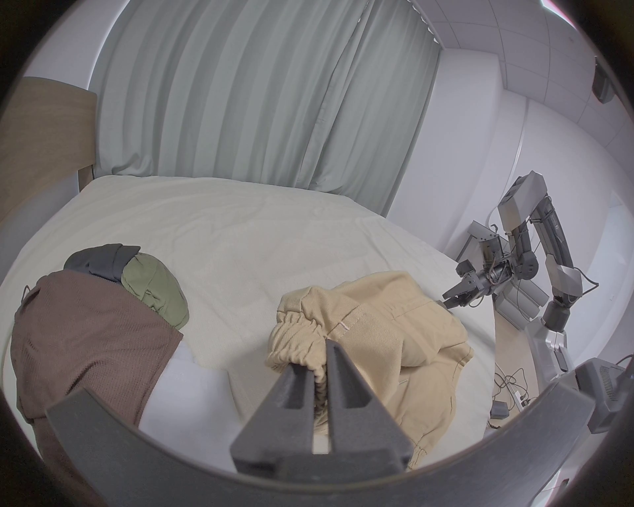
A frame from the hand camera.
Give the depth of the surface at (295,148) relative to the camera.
1.153 m
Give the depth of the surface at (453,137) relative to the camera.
1.449 m
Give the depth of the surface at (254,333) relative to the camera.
0.221 m
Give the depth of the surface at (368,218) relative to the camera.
1.080 m
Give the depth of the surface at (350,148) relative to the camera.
1.339 m
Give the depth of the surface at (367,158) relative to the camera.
1.503 m
